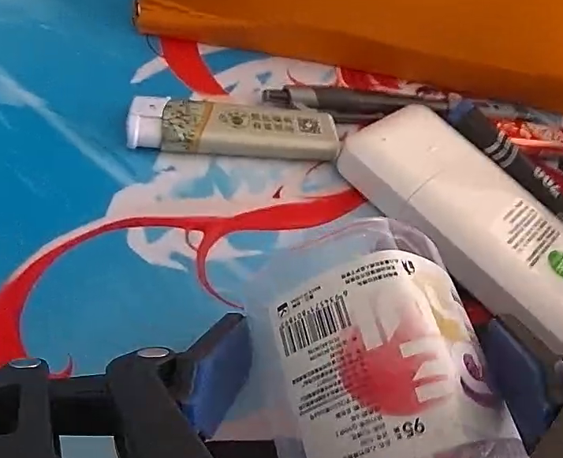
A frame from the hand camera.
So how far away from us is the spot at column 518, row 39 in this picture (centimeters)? About 25.7 cm from the camera.
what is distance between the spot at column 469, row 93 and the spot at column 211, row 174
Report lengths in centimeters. Somewhere around 15.1 cm.
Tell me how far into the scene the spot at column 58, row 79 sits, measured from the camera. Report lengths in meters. Close to 0.225 m.
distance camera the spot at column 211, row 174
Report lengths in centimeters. Estimated at 21.4 cm.
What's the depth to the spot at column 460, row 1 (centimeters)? About 24.0 cm.
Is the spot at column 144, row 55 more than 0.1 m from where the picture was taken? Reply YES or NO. YES
